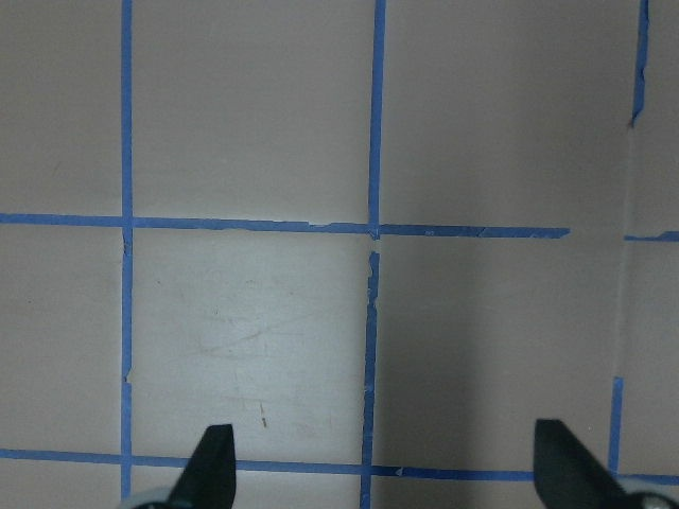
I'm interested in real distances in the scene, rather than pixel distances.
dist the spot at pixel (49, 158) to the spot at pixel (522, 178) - 451 millimetres
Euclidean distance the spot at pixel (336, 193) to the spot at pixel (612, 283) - 274 millimetres
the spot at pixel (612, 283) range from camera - 463 millimetres
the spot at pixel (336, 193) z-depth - 465 millimetres
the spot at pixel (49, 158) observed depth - 470 millimetres
